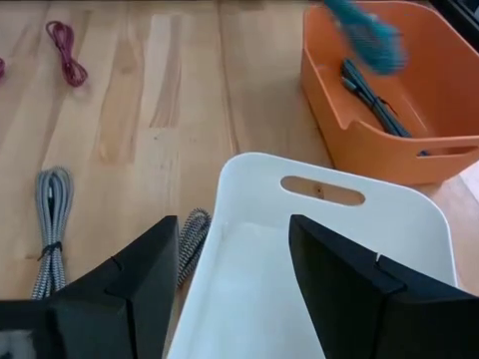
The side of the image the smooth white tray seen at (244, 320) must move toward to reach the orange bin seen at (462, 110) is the right.
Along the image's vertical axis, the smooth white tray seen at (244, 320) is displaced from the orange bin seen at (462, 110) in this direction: down.
